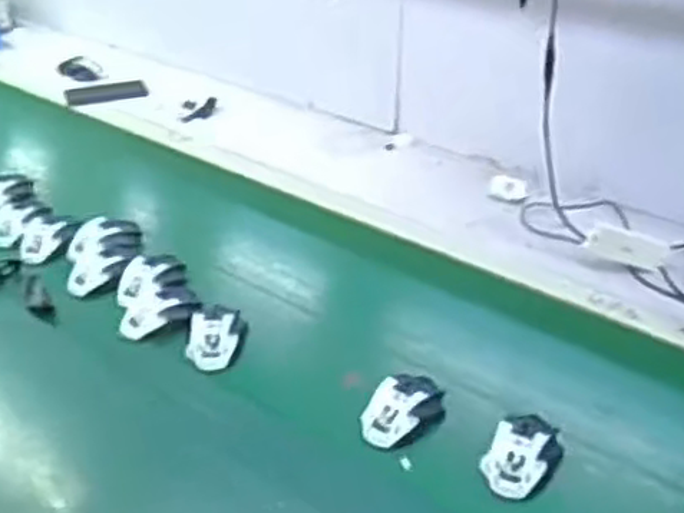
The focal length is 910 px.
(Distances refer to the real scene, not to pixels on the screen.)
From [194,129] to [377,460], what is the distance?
90.3 centimetres

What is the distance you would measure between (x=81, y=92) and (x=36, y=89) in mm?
365

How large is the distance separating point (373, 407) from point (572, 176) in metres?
0.695

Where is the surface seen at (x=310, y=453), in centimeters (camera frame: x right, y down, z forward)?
(-3.6, 22.3, 104.1)

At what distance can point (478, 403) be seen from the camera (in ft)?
3.569

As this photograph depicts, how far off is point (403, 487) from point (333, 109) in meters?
0.922

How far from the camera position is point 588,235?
4.207 feet

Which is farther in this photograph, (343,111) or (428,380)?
(343,111)

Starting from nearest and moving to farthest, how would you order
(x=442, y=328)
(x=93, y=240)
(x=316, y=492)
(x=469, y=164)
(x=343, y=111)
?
(x=316, y=492) → (x=442, y=328) → (x=93, y=240) → (x=469, y=164) → (x=343, y=111)

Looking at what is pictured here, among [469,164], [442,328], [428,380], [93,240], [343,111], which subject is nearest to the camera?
[428,380]

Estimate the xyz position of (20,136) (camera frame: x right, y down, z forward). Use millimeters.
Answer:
(-898, -334, 2500)

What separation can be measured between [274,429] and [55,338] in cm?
34.5

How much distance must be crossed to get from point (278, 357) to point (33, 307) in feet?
1.201

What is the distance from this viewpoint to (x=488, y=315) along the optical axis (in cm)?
121.1

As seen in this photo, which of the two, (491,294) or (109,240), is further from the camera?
(109,240)

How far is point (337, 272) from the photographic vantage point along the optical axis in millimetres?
1347

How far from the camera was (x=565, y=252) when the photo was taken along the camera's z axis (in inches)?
52.89

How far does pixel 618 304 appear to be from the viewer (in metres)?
1.246

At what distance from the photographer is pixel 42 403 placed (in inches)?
44.09

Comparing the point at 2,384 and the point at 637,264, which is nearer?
the point at 2,384

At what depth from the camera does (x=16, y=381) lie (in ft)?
3.767

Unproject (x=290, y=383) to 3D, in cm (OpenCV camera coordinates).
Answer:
(-6.4, 15.6, 113.2)

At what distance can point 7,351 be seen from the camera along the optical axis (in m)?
1.194
